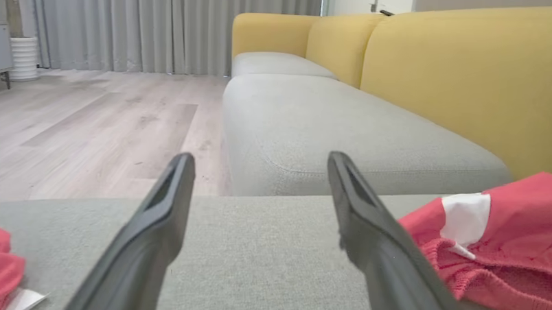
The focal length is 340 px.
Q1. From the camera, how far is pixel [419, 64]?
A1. 119.1cm

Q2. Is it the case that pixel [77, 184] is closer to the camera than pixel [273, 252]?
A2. no

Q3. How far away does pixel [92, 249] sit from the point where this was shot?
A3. 31.6cm

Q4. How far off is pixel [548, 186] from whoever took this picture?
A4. 33.0cm

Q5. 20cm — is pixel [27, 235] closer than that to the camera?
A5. no

